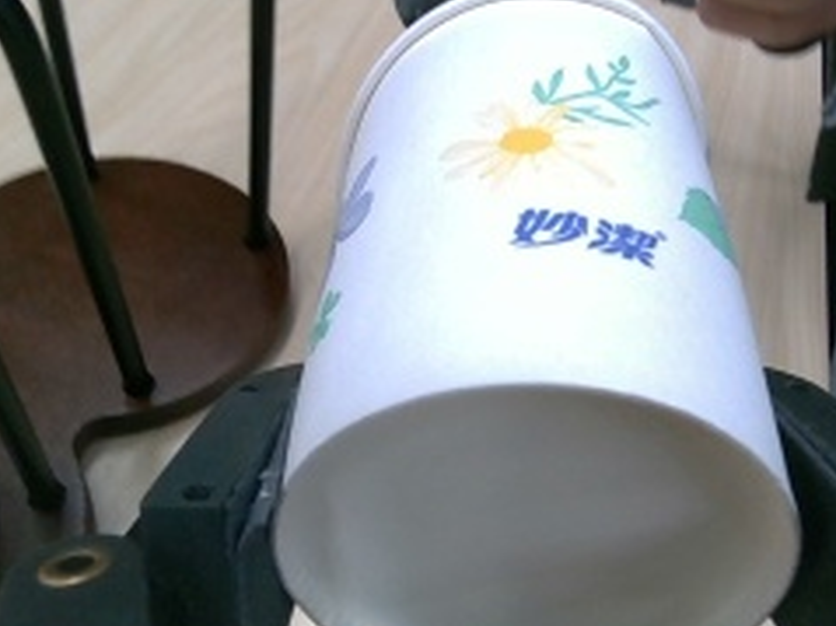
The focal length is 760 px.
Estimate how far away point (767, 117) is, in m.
0.365
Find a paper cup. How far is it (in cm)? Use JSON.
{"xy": [540, 529], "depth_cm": 6.9}
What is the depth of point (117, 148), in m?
0.280
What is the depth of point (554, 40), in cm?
9.0
